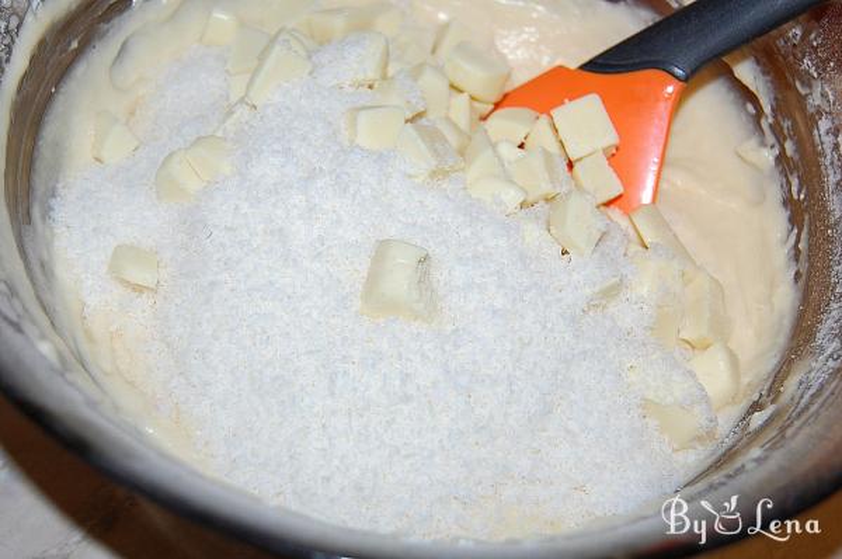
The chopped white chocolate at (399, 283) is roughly 2 cm across.
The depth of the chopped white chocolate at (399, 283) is 35 cm.
